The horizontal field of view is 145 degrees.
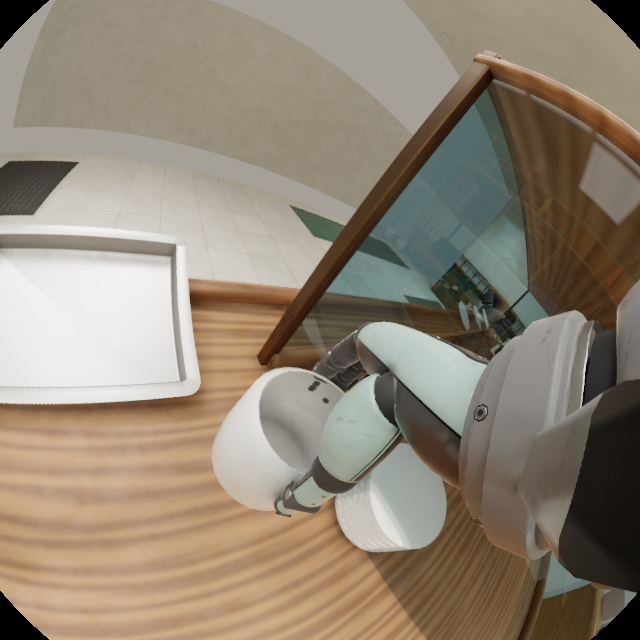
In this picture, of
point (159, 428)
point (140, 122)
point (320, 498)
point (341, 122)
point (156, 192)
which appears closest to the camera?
point (320, 498)

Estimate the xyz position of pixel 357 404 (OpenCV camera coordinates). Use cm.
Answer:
(1.3, 3.0, 8.6)

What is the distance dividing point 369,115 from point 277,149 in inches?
119.45

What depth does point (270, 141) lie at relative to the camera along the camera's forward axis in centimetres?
542.7

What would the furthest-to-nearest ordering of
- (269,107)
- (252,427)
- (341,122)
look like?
(341,122) → (269,107) → (252,427)

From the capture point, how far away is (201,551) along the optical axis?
0.754ft

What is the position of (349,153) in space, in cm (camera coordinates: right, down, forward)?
(92.2, -520.5, 668.1)

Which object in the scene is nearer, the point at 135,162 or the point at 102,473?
the point at 102,473

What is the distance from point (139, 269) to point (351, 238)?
0.443 meters

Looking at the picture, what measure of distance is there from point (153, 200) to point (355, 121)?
6355 millimetres

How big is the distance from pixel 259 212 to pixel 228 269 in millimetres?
1822

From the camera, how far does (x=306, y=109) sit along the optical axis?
5011 millimetres

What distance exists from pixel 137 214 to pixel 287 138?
5.244m

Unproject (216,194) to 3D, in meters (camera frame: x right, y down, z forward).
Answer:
(-1.594, -1.933, 3.339)

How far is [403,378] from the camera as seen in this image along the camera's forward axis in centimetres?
7.8

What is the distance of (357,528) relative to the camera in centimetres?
32.4

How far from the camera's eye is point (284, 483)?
0.390 ft

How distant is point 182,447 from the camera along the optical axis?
335 millimetres

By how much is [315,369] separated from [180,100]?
21.962 ft

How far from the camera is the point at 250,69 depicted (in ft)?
11.720

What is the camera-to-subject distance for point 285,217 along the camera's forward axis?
13.453 ft

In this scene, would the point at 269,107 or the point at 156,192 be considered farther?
the point at 269,107

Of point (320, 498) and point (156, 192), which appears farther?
point (156, 192)
